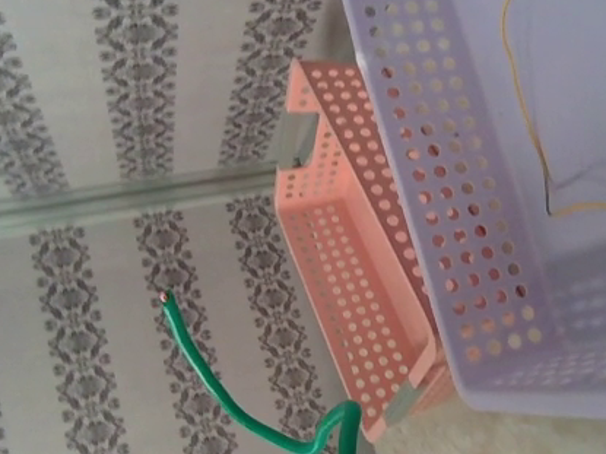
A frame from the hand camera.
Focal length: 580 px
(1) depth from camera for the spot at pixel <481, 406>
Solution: 31.4 cm
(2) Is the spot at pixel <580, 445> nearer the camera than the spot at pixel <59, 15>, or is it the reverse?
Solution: the spot at pixel <580, 445>
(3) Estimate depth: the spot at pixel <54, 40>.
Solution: 51.9 cm
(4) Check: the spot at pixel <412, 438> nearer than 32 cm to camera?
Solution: no
